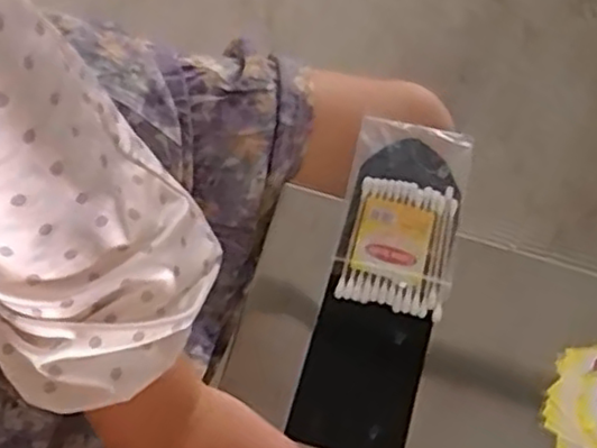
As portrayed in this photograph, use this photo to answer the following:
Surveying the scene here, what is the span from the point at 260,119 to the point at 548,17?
79.1 centimetres

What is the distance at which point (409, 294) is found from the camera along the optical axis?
1.330 ft

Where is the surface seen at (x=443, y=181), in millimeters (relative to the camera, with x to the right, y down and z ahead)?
(83, -25, 430)

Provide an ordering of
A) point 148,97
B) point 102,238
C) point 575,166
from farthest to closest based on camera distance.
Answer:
point 575,166
point 148,97
point 102,238

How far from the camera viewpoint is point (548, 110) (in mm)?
1024

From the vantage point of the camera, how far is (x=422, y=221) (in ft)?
1.367

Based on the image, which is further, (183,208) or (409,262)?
(409,262)

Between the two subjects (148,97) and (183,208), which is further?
(148,97)

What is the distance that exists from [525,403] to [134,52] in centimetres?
236.6

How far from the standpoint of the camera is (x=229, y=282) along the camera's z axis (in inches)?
16.60

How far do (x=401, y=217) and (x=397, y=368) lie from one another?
0.083 m

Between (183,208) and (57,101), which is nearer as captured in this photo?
(57,101)

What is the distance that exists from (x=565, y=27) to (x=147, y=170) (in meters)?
0.929

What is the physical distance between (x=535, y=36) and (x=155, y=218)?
91.0cm

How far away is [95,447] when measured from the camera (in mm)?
435

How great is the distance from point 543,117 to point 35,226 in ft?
2.921

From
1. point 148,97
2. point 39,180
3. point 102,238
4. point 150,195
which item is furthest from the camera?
point 148,97

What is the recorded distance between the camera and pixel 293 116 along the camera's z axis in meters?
0.440

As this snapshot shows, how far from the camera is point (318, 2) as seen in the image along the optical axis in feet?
3.504

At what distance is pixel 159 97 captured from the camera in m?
0.406

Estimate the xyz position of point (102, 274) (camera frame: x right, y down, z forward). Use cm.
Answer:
(-7.5, 1.9, 28.1)

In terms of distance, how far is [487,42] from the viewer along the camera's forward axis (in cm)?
106.7

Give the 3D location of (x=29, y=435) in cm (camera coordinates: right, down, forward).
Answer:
(-15.4, 12.1, 42.0)
